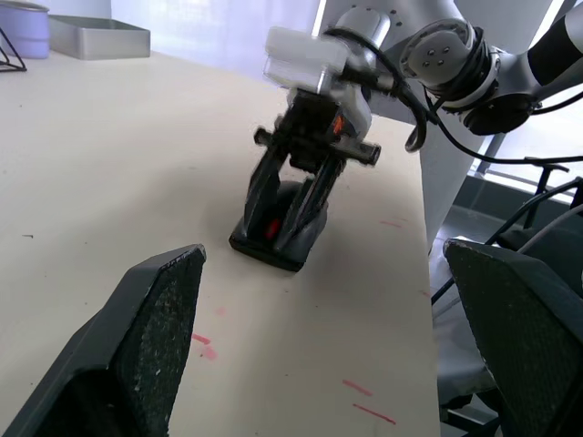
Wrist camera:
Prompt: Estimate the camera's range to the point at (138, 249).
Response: 23.4 cm

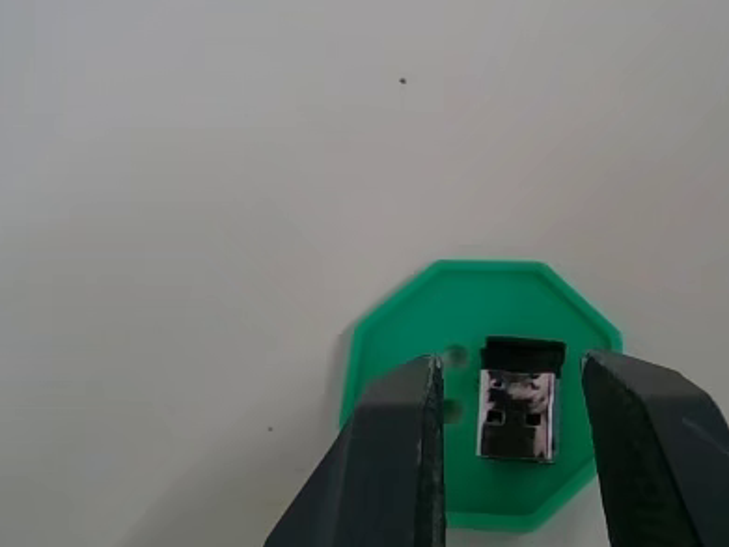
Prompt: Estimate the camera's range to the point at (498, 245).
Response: 13.4 cm

